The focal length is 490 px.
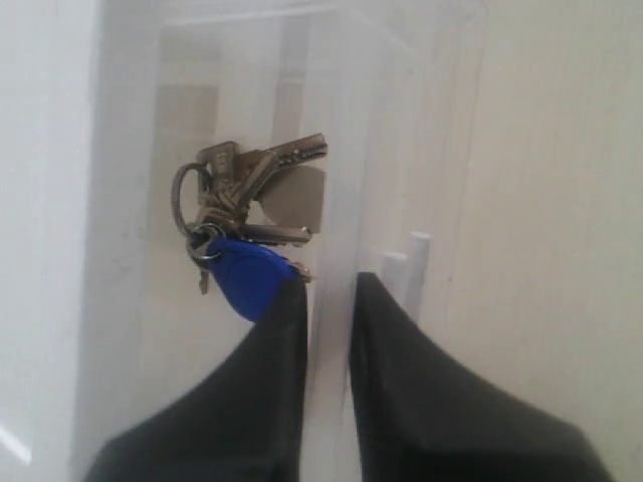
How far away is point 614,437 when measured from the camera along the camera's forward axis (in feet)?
0.85

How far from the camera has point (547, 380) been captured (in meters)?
0.28

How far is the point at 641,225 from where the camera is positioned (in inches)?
9.94

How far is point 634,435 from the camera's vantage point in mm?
254

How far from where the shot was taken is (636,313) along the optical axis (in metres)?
0.25

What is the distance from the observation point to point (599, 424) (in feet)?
0.86
